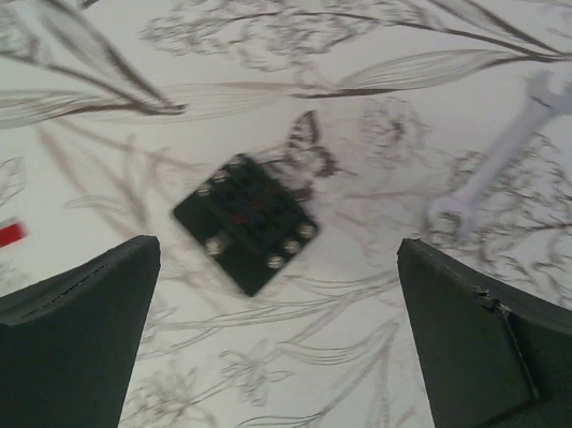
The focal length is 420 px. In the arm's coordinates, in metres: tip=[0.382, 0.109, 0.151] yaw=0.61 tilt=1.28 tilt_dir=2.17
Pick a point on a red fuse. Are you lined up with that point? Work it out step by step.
Red fuse: at (10, 231)
Going straight down, the gripper lands at: (270, 309)
Offset right in the image: about -0.187 m
Offset up in the image: about 0.054 m
Image right, in the arm's axes = (cos(yaw), sin(yaw)) = (cos(0.61), sin(0.61)) = (0.820, 0.573)
Image up, in the arm's axes = (-sin(yaw), cos(yaw)) = (-0.573, 0.820)
Move = offset right * image right + offset up * image up = -0.187 * (0.820, 0.573) + 0.054 * (-0.573, 0.820) = (-0.184, -0.063) m
Goal = tip + move = (0.382, 0.109) + (-0.184, -0.063) = (0.198, 0.046) m
Length of the move = sqrt((-0.184)^2 + (-0.063)^2) = 0.194 m
Lined up (within 0.02 m)? 0.194 >= 0.02, so no
